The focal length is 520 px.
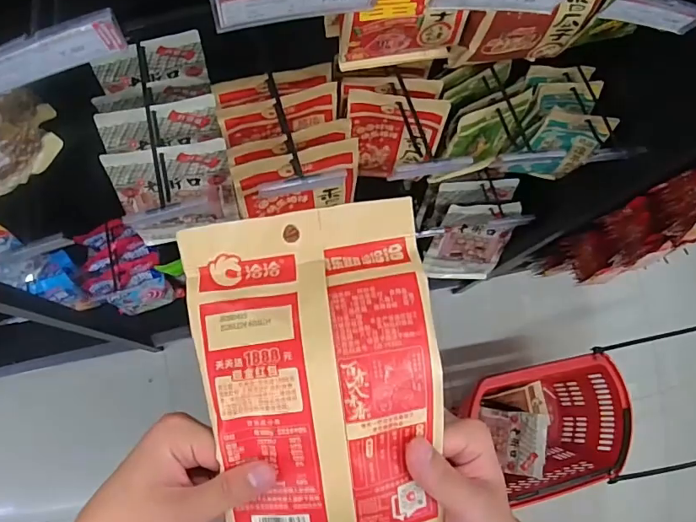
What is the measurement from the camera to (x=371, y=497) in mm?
278

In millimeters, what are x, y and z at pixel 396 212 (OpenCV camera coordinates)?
(28, -28, 300)

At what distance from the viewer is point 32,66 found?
266 mm

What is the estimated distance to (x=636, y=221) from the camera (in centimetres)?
85.0

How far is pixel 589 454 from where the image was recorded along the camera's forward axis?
1.303 metres

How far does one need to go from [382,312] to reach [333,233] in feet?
0.173

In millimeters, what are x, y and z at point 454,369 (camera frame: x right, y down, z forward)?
(339, 329, 1585)

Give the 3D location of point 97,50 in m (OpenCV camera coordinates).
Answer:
(-0.150, -0.142, 0.284)

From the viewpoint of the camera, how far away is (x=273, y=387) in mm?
273

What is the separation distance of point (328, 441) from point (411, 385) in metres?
0.056

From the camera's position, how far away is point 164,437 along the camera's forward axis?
274 mm

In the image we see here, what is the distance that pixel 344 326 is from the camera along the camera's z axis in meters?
0.279

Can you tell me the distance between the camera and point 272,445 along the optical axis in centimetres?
27.5

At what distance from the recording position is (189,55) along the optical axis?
74.9 centimetres
